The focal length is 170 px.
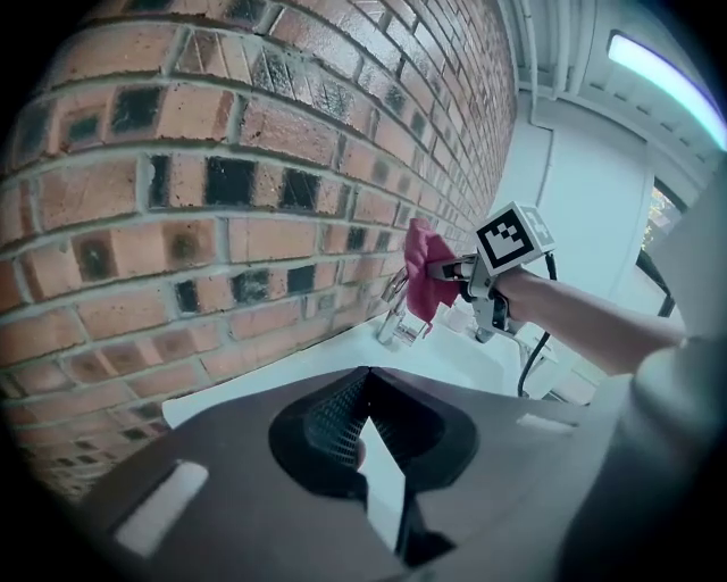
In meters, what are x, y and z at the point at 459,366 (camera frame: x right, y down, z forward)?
(0.312, 0.260, 0.498)

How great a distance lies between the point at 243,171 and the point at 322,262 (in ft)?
0.520

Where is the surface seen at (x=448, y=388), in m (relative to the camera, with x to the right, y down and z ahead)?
(0.042, 0.051, 0.076)

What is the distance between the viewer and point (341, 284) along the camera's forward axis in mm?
317

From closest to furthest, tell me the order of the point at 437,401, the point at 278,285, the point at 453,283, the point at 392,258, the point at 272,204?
the point at 437,401
the point at 272,204
the point at 278,285
the point at 453,283
the point at 392,258

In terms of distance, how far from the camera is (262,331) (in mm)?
234

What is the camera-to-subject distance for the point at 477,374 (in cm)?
48.3

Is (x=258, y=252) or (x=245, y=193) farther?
(x=258, y=252)

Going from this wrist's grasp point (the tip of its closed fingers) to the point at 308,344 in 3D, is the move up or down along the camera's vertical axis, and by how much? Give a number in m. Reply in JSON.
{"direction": "down", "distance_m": 0.063}

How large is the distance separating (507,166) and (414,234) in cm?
163.4

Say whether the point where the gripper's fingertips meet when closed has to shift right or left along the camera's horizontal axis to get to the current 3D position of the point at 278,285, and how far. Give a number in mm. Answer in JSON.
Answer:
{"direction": "left", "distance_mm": 126}

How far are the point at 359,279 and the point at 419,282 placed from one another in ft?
0.398

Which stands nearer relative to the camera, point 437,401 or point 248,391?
point 437,401

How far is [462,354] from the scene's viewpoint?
54.4 centimetres

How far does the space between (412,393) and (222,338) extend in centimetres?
24.4

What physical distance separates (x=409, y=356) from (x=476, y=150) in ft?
2.536

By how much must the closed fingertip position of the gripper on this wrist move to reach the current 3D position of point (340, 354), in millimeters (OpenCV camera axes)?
(-65, 97, 264)

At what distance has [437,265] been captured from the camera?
0.262 metres

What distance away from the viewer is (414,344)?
1.702 feet

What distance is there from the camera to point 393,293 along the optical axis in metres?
0.290

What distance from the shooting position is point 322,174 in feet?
0.601

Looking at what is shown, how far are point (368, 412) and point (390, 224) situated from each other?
12.49 inches

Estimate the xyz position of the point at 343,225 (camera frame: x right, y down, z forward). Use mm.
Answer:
(-33, -95, 250)

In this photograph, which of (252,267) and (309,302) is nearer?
(252,267)

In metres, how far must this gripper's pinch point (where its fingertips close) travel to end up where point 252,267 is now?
0.176

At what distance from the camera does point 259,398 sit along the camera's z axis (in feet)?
0.212

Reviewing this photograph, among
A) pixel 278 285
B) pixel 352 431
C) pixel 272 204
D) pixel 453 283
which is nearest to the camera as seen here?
pixel 352 431
